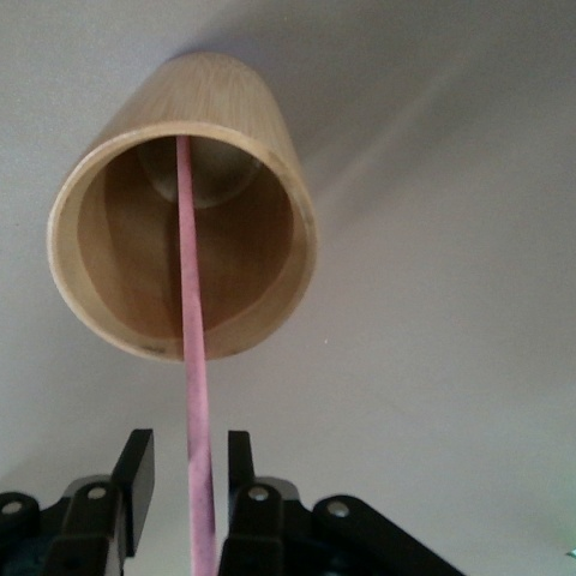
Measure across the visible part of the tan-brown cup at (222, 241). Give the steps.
Actual size ≈ 7.6 cm
Edges: (98, 138), (297, 304)
Apparent size = √((297 − 98)² + (304 − 138)²) = 259 px
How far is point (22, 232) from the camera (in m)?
0.279
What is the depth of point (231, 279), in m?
0.187
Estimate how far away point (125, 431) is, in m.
0.384
